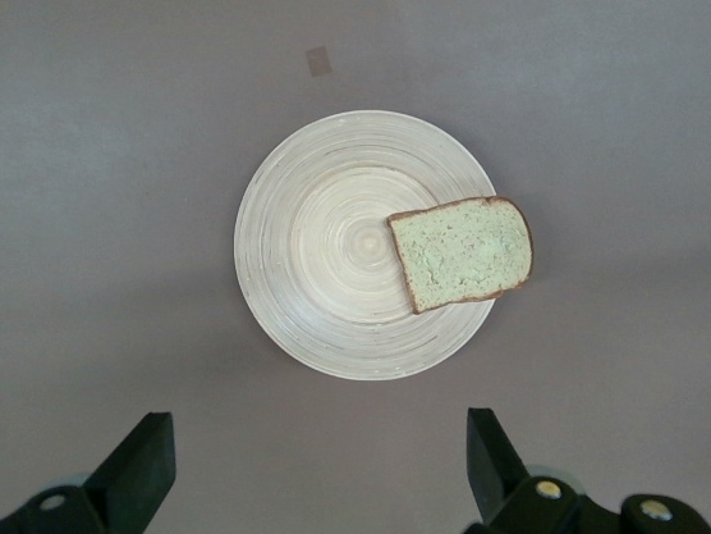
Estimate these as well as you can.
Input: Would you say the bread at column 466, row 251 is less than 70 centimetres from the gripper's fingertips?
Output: Yes
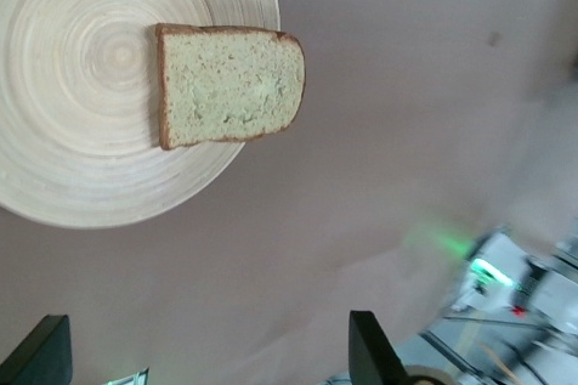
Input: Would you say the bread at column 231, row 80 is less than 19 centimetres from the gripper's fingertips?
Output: No
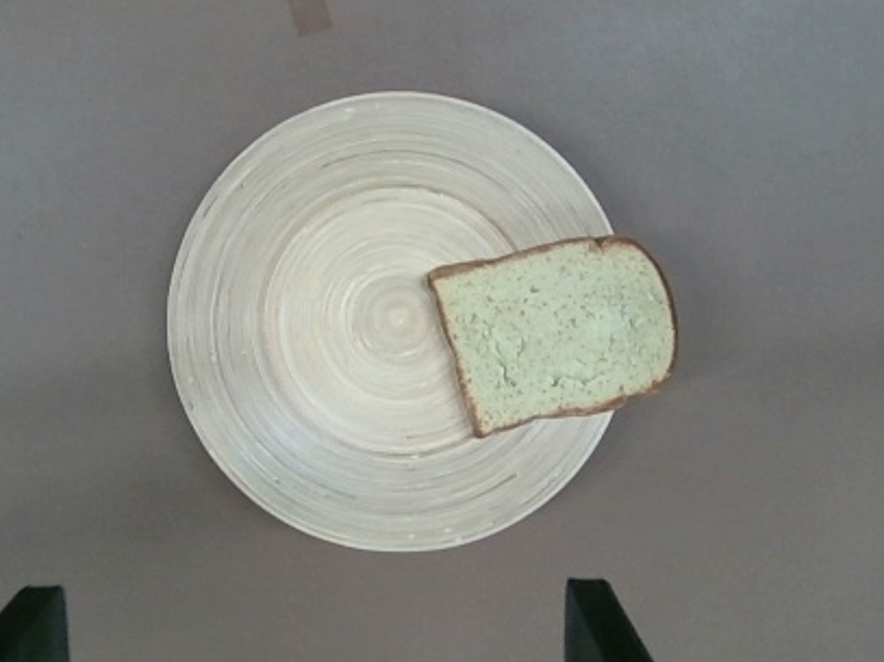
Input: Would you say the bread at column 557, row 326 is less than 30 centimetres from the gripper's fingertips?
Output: No
